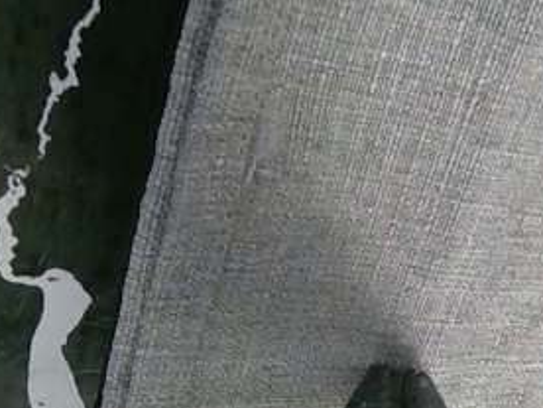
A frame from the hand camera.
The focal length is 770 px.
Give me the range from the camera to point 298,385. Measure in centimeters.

14.3 cm

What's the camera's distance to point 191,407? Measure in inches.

5.4 in

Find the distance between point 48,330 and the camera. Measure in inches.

5.0 in

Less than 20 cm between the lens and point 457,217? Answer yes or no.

yes

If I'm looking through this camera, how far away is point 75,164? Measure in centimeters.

11.6 cm

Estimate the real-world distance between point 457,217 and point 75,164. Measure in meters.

0.064 m

